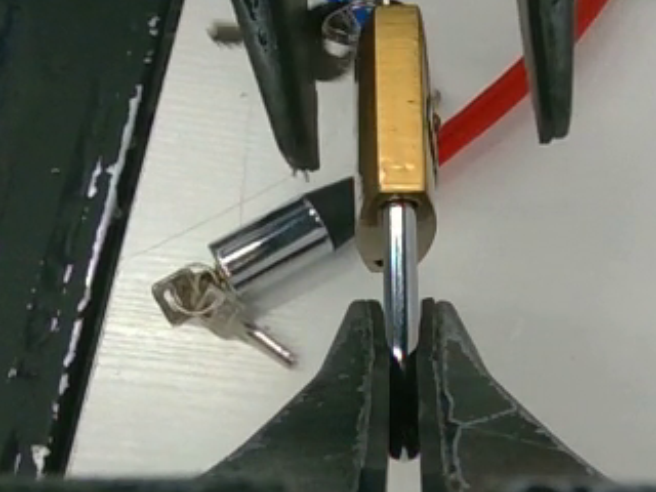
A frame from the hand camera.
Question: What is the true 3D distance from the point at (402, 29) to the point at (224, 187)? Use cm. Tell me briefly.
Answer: The distance separating the point at (402, 29) and the point at (224, 187) is roughly 22.5 cm.

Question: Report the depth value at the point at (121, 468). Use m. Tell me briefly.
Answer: Looking through the camera, the point at (121, 468) is about 0.314 m away.

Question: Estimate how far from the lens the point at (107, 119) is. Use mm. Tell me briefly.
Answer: From where the picture was taken, the point at (107, 119) is about 361 mm away.

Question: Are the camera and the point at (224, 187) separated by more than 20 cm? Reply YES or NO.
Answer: YES

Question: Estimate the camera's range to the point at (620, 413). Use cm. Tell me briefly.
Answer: The distance from the camera to the point at (620, 413) is 31.7 cm.

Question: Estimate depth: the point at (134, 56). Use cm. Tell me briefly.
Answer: The range from the camera to the point at (134, 56) is 37.1 cm.

